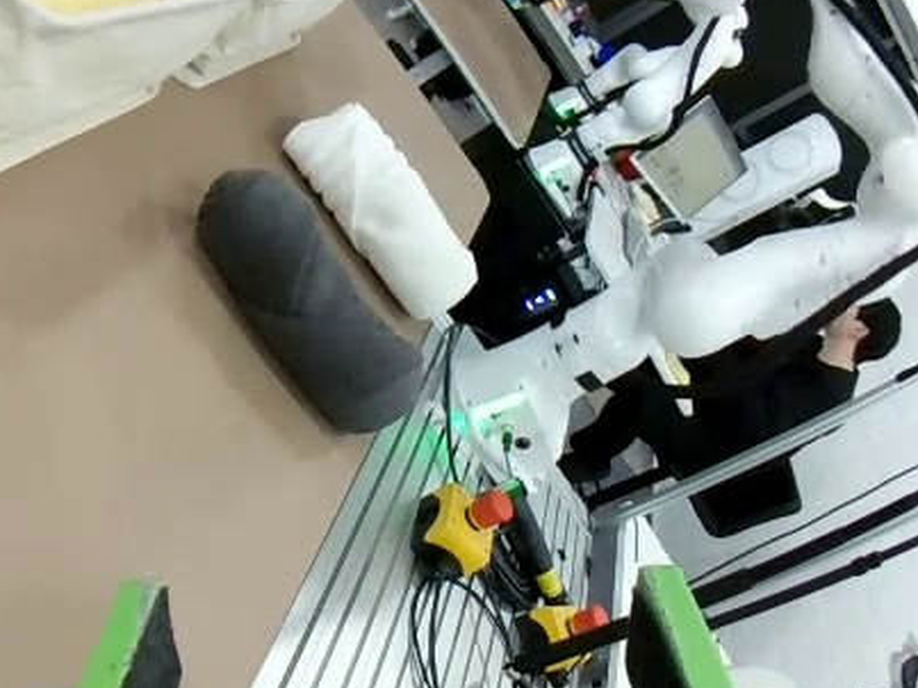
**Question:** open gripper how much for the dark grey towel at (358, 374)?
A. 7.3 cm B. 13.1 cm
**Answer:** A

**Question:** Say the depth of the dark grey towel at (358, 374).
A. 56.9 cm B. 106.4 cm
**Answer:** A

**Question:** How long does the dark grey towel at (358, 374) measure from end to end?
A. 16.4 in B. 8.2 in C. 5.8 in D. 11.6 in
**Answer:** B

